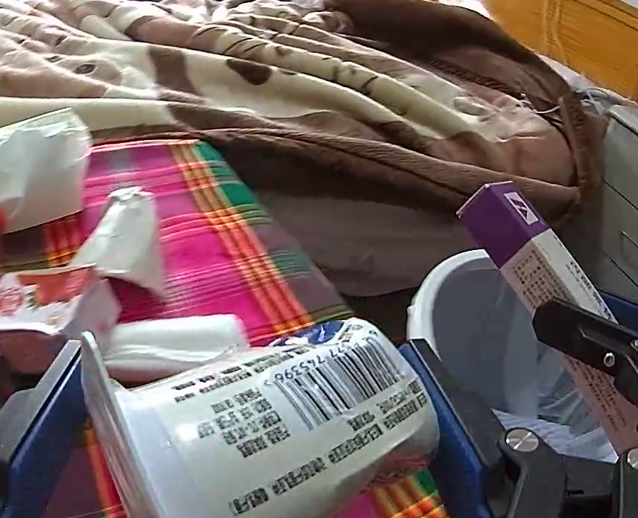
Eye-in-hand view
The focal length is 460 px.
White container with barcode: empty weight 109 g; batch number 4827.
How distant is the bin at (475, 307) from the brown blanket at (251, 84)? (Unit: centimeters) Roughly is fine. Answer in a sentence.
distance from the brown blanket at (251, 84) to the bin at (475, 307) is roughly 50 cm
I want to know how far the surface at (83, 319) is from the surface at (170, 515). (Unit: centimeters) Roughly is fine. Answer in a sentence.
The vector from the surface at (83, 319) to the surface at (170, 515) has a length of 17 cm.
Tell me the distance from the viewpoint to the surface at (83, 319). (Unit: centimeters) Roughly is fine. Answer in a sentence.
Seen from the camera, the surface at (83, 319) lies at a depth of 21 cm.
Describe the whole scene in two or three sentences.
Two grippers are at work beside a bed covered with a brown and cream patterned blanket. One holds a white container with a barcode above a brightly checked cloth strewn with empty-looking packaging, and the other holds a slim carton over a white bin.
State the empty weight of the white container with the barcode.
The white container with the barcode weighs 109 g when empty.
How far apart are the point at (177, 344) and the surface at (596, 68) in real space, point to point? (Unit: centimeters) Roughly is fine. Answer in a sentence.
The distance separating the point at (177, 344) and the surface at (596, 68) is roughly 144 cm.
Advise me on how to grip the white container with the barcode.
Close the jaws gently around its sides, since its thin wall looks easy to crush.
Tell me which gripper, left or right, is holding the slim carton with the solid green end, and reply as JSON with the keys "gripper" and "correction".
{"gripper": "right", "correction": "The end of the slim carton is purple, not green."}
